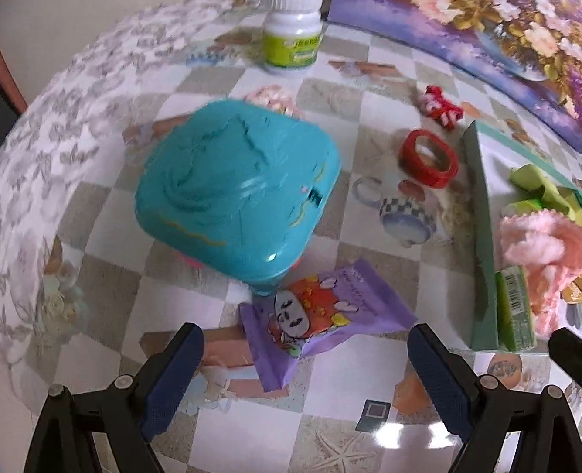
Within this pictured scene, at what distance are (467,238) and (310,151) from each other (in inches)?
6.82

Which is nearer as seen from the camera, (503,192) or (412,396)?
(412,396)

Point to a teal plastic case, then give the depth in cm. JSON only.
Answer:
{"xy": [235, 189], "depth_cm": 10.2}

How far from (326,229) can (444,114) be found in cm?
19.5

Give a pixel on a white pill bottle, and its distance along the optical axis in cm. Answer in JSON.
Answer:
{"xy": [292, 27], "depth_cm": 19.4}

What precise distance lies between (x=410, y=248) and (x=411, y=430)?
139mm

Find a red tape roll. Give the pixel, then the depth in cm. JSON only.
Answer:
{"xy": [427, 158], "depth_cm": 22.6}

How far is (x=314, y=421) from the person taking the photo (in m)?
0.14

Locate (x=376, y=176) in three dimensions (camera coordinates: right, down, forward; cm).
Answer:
(7.1, -5.1, 21.3)

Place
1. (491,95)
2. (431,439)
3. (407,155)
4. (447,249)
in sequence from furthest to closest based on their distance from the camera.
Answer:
(491,95) > (407,155) > (447,249) > (431,439)

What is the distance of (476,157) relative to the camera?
204mm

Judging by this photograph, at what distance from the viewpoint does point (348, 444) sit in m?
0.14

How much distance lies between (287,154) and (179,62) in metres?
0.28

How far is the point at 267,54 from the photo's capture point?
0.23 meters

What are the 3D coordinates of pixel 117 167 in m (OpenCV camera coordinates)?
(-0.161, -0.066, 0.205)

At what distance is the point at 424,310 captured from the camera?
0.17 m

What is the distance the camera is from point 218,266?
0.325 feet

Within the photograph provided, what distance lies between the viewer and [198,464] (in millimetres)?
124

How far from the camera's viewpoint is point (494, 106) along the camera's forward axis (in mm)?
282

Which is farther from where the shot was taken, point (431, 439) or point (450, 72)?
point (450, 72)
